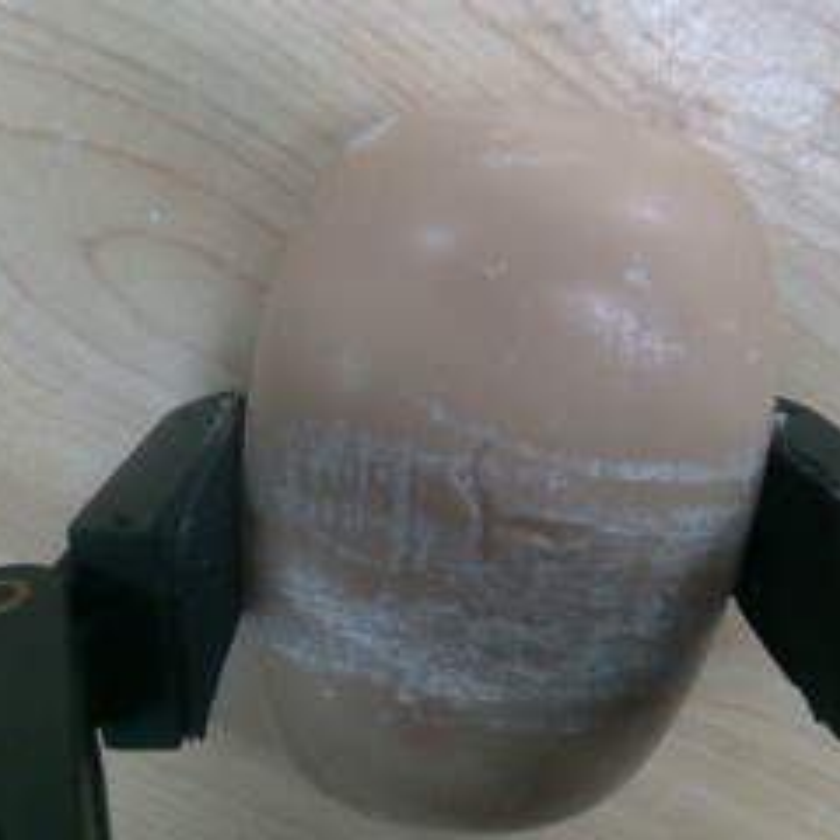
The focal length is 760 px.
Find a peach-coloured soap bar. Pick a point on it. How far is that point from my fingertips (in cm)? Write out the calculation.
Where the fingertips would meet: at (499, 463), depth ≈ 11.2 cm
Peach-coloured soap bar: at (516, 376), depth ≈ 6.6 cm
Forward = object depth − fingertip depth = 6.6 − 11.2 = -4.6 cm
Right of the fingertips ≈ -0.2 cm
Down from the fingertips ≈ -1.0 cm
Straight-line distance = √(forward² + right² + down²) = √((-4.6)² + (-0.2)² + (-1.0)²) = 4.7 cm
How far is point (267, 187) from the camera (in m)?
0.09
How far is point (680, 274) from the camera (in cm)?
6.7
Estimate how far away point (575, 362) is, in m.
0.07
